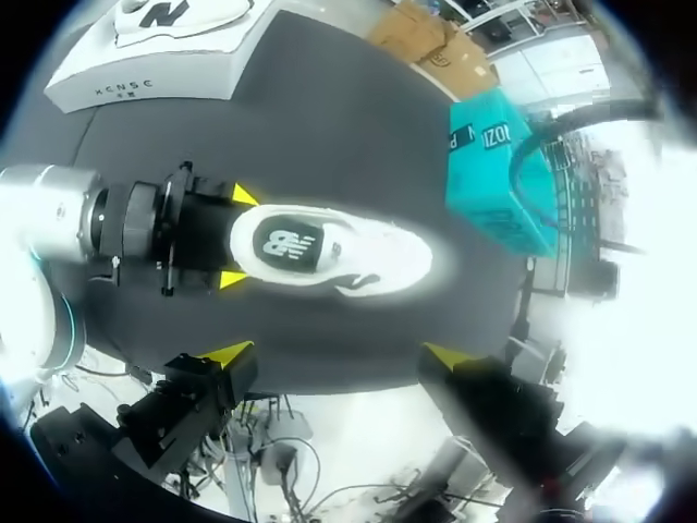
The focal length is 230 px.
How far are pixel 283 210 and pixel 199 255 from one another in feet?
0.440

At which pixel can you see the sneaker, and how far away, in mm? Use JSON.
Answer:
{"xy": [349, 250], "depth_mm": 241}

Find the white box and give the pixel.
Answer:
(143,77)

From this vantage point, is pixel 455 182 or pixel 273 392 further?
pixel 455 182

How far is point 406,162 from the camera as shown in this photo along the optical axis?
1.244ft

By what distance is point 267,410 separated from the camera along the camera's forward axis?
926 mm

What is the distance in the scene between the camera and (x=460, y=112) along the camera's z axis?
15.73 inches

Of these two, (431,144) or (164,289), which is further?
(431,144)

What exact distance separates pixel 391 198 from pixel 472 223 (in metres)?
0.246

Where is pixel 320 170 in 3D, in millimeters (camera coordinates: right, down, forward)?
(-30, -136, 314)

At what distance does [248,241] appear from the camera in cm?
19.3

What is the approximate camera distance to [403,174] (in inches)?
14.86

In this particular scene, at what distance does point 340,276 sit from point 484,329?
53.2 cm

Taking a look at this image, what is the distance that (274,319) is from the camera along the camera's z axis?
0.993 ft

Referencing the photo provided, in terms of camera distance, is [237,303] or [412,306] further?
[412,306]

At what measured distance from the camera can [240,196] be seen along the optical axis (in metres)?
0.240

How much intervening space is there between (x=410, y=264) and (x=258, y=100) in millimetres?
327

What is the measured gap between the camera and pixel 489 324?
555mm

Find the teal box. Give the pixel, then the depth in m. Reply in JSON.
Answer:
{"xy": [490, 173], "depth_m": 0.322}

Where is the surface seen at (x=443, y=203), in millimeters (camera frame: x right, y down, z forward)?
(209, -124, 426)
